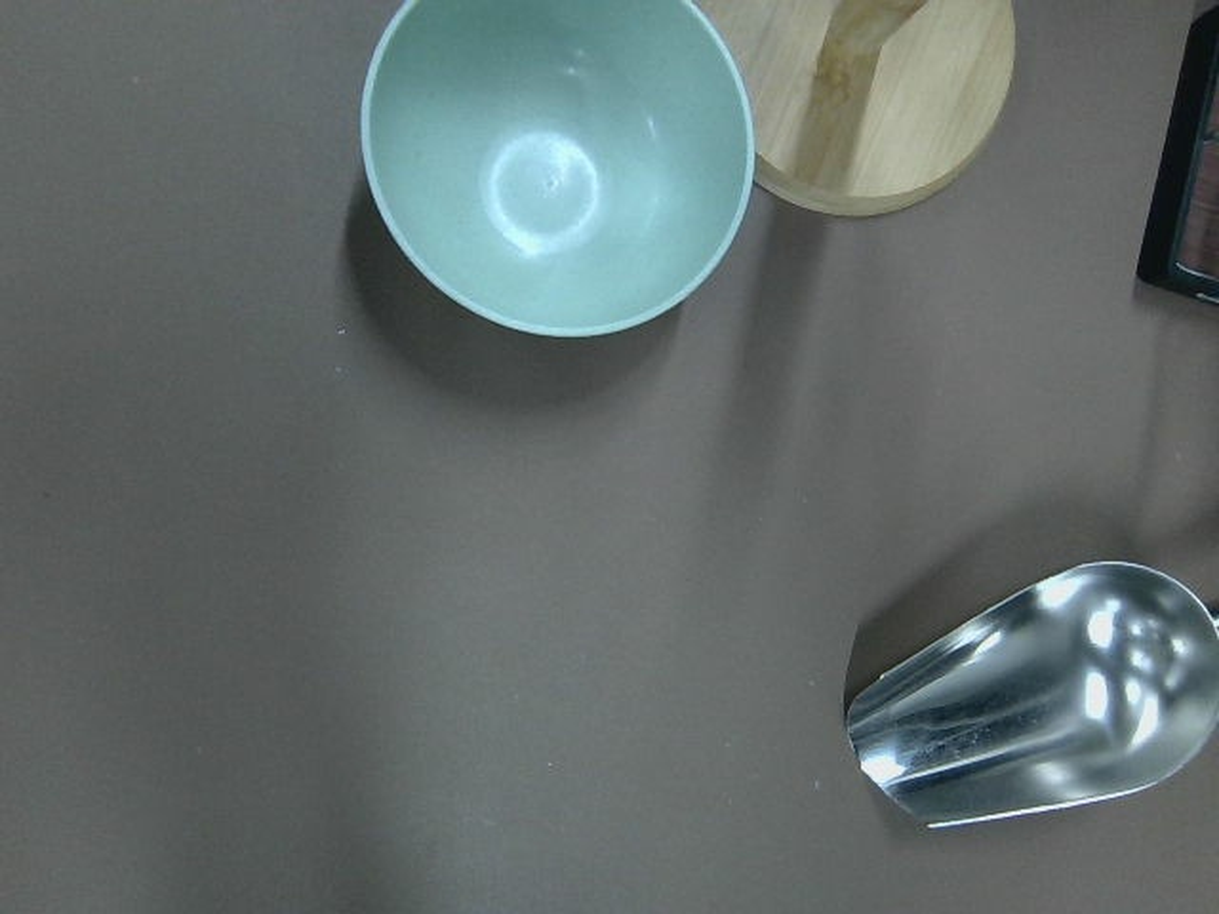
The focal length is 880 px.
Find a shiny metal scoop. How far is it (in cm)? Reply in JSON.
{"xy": [1039, 709], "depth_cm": 37.5}
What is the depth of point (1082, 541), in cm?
39.8
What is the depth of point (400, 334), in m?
0.345
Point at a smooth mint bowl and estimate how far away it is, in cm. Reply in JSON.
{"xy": [555, 157], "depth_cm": 35.0}
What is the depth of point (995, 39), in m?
0.385
